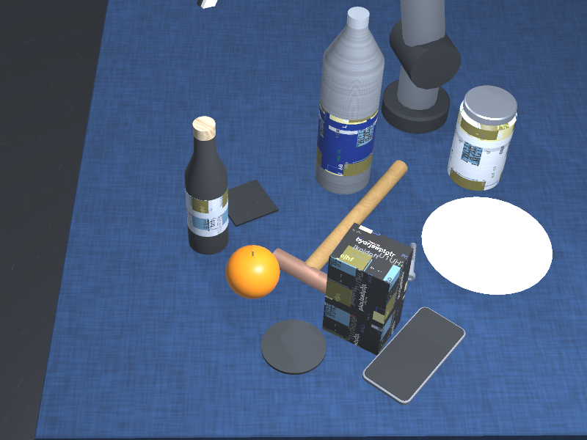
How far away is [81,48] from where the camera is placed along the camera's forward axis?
2.805 meters

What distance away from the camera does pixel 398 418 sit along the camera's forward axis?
1.287 metres

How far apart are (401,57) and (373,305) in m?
0.482

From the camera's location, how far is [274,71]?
1762mm

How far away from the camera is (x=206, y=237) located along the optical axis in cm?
143.7

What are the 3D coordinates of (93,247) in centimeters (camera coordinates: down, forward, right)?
(4.1, 146.7, -29.5)

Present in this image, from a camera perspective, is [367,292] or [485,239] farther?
[485,239]

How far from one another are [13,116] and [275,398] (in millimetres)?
1561

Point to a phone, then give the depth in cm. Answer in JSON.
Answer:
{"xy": [414, 356], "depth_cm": 134.5}

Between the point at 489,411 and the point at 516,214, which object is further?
the point at 516,214

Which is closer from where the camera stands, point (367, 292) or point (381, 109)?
point (367, 292)

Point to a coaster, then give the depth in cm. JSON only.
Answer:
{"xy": [293, 347], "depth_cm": 135.3}

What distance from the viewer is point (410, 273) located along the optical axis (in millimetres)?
1435

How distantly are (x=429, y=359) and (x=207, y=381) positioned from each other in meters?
0.300

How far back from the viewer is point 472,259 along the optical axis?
1.472 metres

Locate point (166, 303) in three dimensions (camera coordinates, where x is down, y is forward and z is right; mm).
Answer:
(118, 1401, -178)

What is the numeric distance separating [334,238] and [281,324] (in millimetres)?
163

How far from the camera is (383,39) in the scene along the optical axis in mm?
1838

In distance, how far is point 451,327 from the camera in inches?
54.34
